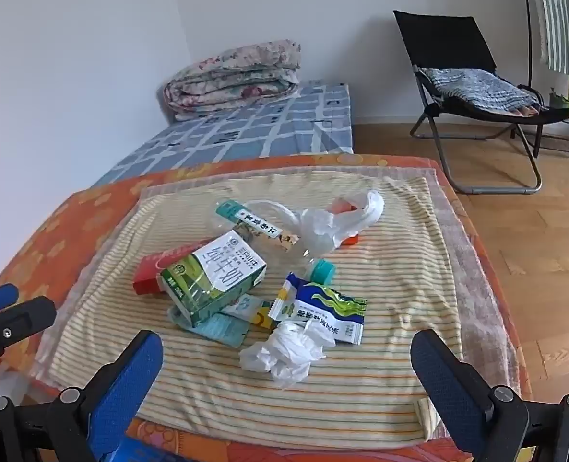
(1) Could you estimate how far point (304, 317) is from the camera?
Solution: approx. 28.7 centimetres
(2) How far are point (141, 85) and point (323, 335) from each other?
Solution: approx. 152.0 centimetres
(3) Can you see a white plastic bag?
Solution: yes
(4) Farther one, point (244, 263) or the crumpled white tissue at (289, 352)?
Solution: point (244, 263)
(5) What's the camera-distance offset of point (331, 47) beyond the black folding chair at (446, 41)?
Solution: approx. 37.5 centimetres
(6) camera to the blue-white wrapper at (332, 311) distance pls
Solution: approx. 30.2 centimetres
